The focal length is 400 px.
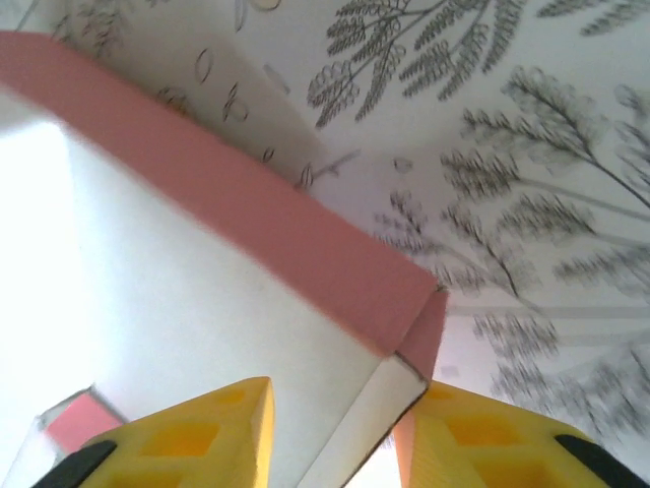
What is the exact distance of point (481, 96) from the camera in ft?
0.25

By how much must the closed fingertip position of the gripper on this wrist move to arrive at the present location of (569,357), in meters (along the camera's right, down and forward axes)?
(0.057, -0.008, 0.001)

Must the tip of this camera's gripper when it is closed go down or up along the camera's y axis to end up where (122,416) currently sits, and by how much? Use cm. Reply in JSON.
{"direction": "down", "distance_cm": 6.2}

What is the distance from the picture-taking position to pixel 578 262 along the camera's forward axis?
83 mm

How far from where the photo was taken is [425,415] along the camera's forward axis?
2.76 inches

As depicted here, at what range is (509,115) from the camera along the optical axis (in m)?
0.08

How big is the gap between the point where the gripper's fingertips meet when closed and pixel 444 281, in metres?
0.04

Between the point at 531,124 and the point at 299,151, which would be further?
the point at 299,151

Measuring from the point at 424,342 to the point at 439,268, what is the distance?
2.7 centimetres

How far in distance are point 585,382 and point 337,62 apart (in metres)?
0.10

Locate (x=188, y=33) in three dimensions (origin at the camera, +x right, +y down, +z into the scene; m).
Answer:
(-0.035, -0.053, 0.099)

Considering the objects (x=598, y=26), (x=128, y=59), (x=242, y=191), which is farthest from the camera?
(x=128, y=59)

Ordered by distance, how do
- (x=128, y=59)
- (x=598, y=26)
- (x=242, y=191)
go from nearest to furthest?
(x=598, y=26) → (x=242, y=191) → (x=128, y=59)

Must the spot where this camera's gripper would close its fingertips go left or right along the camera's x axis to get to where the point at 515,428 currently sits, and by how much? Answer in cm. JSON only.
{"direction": "right", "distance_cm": 3.0}

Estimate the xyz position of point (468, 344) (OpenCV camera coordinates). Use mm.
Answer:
(37, 27, 105)

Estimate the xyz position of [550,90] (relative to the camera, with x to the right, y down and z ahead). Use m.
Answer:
(0.041, -0.028, 0.072)

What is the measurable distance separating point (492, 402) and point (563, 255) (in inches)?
1.37

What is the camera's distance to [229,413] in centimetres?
7.2

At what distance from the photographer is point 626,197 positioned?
0.244ft

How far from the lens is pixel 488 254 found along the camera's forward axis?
91mm

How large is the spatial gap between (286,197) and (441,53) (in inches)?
1.72

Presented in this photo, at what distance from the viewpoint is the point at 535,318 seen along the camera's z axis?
0.306 ft

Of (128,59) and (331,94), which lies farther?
(128,59)

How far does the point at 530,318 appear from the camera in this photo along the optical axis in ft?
0.31

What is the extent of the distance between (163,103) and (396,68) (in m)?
0.07

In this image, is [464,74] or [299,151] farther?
[299,151]

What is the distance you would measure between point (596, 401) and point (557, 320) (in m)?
0.03
